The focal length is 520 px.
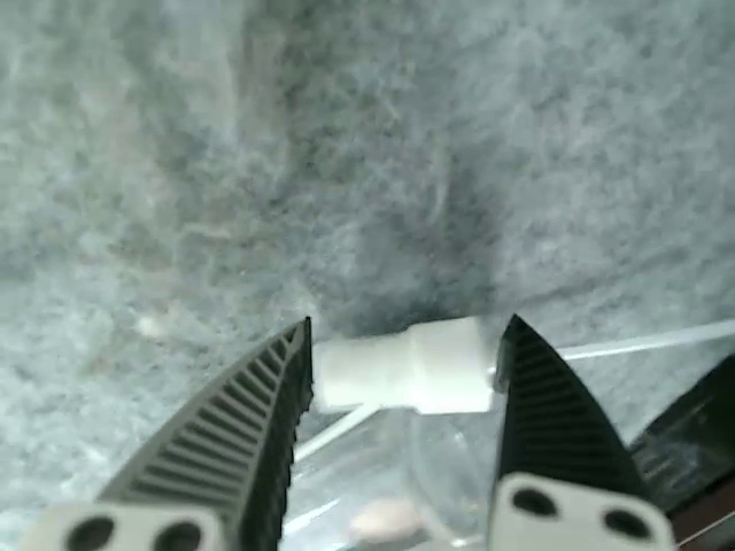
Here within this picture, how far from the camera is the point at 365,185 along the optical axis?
11.7 cm

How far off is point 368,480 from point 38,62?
0.143m

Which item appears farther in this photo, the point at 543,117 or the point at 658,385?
the point at 658,385

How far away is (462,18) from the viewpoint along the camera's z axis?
0.333ft

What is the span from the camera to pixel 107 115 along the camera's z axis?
109mm

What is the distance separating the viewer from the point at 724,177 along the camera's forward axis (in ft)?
0.391

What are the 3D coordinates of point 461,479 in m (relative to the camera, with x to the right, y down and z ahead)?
(0.030, 0.066, 0.169)

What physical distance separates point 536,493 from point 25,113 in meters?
0.121

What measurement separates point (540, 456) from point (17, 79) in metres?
0.123

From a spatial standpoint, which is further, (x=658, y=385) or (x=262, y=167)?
(x=658, y=385)

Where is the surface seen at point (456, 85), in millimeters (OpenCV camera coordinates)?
(18, -39, 108)

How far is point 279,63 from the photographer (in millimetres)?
105

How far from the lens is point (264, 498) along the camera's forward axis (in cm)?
8.6

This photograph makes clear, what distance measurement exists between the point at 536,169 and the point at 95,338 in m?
0.118

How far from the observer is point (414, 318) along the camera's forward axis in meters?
0.136

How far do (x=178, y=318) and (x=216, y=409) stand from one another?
0.044 metres

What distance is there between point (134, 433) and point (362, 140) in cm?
11.0

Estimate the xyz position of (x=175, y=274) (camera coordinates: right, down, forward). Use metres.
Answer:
(-0.047, 0.000, 0.127)

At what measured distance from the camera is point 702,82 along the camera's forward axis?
0.108 m

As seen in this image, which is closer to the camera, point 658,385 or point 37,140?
point 37,140

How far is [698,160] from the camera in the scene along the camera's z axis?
0.117 m
